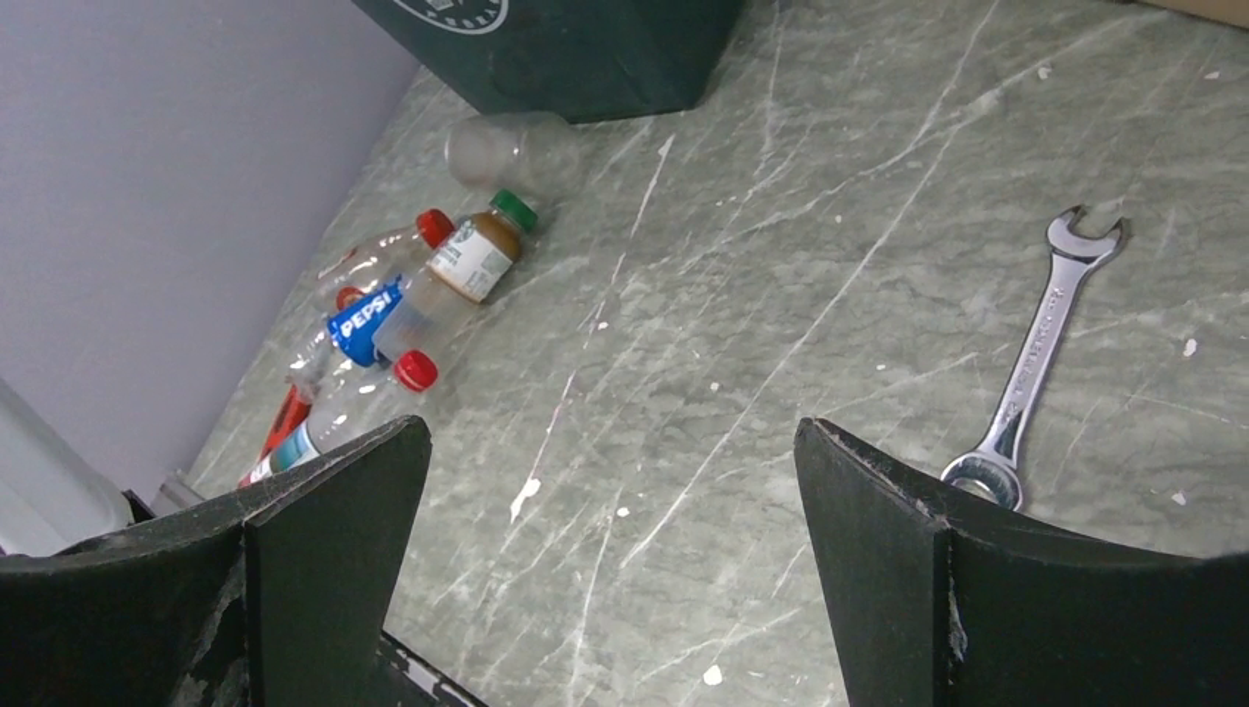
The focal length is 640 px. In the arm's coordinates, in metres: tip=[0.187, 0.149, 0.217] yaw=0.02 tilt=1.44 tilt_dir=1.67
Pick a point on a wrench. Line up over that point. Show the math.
Wrench: at (1031, 368)
Where the gripper would land: (862, 586)
Offset right in the picture ≈ 0.098 m
Offset up in the picture ≈ 0.088 m
Picture right, in the arm's axes = (cos(yaw), sin(yaw)) = (cos(0.02), sin(0.02)) = (1.000, 0.020)
Picture up, in the arm's axes = (-sin(yaw), cos(yaw)) = (-0.020, 1.000)
Move = offset right · picture right + offset up · picture up = 0.098 · (1.000, 0.020) + 0.088 · (-0.020, 1.000) = (0.096, 0.090) m
New position = tip + move = (0.187, 0.149) + (0.096, 0.090) = (0.283, 0.239) m
Distance to move = √(0.096² + 0.090²) = 0.132 m
Already lined up (within 0.02 m)? 0.132 ≥ 0.02, so no
